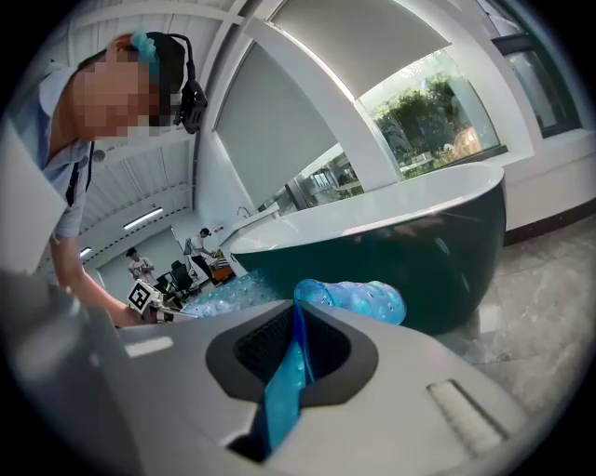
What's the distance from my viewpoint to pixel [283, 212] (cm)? 179.7 centimeters
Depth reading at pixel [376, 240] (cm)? 26.2 centimeters
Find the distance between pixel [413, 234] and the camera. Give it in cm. 22.0 centimeters
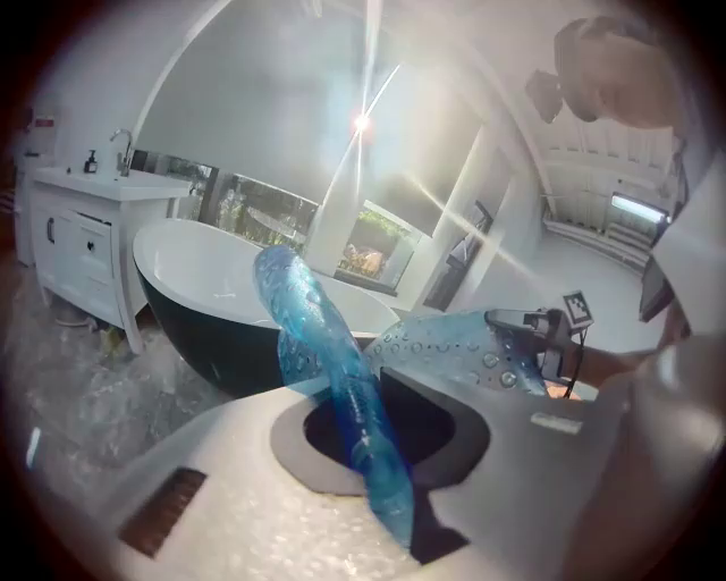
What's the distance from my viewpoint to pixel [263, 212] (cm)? 115.6 centimeters
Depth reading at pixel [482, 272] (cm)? 184.0 centimeters
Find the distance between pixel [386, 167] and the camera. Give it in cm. 112.6 centimeters
